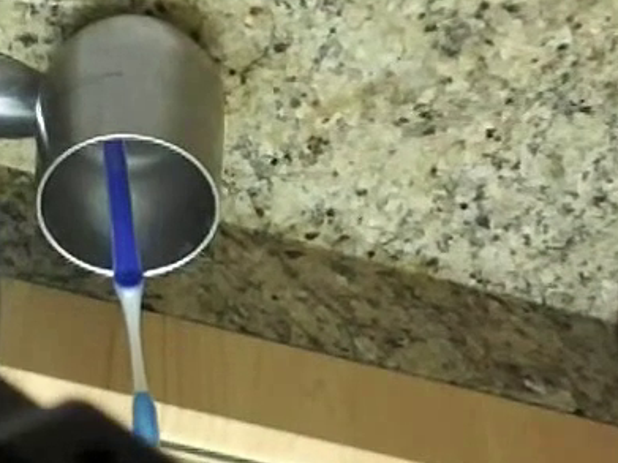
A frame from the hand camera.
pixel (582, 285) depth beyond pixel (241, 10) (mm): 140
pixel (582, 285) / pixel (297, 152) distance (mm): 192
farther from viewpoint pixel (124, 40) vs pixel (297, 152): pixel (297, 152)
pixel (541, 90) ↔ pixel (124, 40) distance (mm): 220
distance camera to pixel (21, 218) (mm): 580
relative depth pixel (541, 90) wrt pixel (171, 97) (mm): 114
